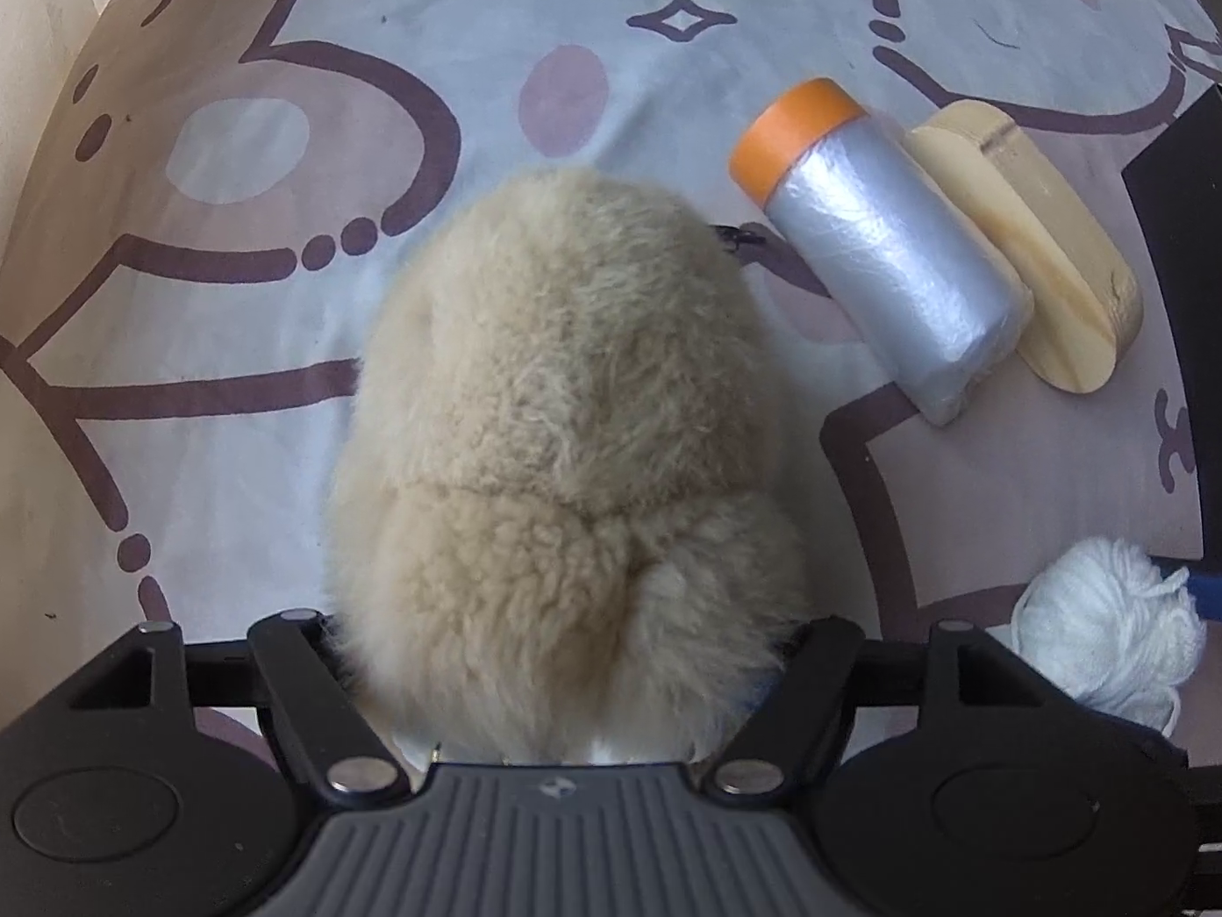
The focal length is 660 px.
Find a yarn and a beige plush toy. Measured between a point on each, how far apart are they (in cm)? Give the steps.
Yarn: at (1081, 605), depth ≈ 12.5 cm
Beige plush toy: at (568, 562), depth ≈ 8.9 cm
Gap in the image plane ≈ 13.8 cm
Depth gap = 12.5 − 8.9 = 3.6 cm
Distance = √(gap in the image plane² + depth gap²) = √(13.8² + 3.6²) = 14.3 cm
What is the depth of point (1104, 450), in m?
0.161
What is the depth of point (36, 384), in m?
0.199
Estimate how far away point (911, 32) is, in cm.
19.5
